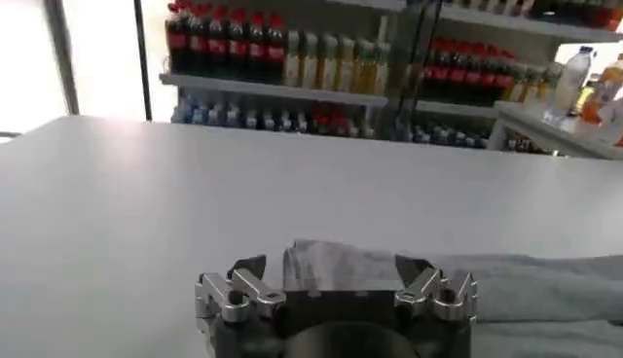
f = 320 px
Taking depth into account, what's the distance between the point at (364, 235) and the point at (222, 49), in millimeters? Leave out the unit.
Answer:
1080
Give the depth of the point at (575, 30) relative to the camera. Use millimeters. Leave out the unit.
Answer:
1310
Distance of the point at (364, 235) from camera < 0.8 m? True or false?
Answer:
true
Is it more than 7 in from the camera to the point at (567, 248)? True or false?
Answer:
true
